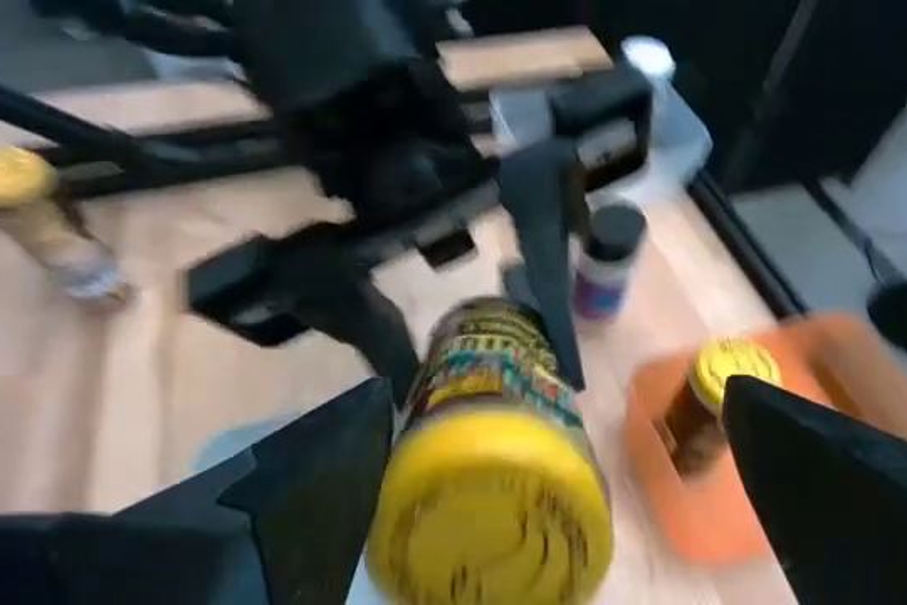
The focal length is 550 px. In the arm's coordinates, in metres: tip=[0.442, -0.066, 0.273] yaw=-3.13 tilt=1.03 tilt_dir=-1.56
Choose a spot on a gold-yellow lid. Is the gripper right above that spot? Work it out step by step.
Gold-yellow lid: pixel (731, 355)
Where the gripper would land: (556, 401)
Error right in the picture ≈ 0.122 m
Error up in the picture ≈ 0.120 m
Picture right, in the arm's axes = (cos(yaw), sin(yaw)) = (cos(-3.13), sin(-3.13)) = (-1.000, -0.012)
Picture up, in the arm's axes = (-sin(yaw), cos(yaw)) = (0.012, -1.000)
Move = error right × picture right + error up × picture up = 0.122 × (-1.000, -0.012) + 0.120 × (0.012, -1.000) = (-0.121, -0.121) m
New position = tip + move = (0.442, -0.066) + (-0.121, -0.121) = (0.321, -0.187) m
Distance to move = √((-0.121)² + (-0.121)²) = 0.171 m
Lined up (within 0.02 m)? 0.171 ≥ 0.02, so no
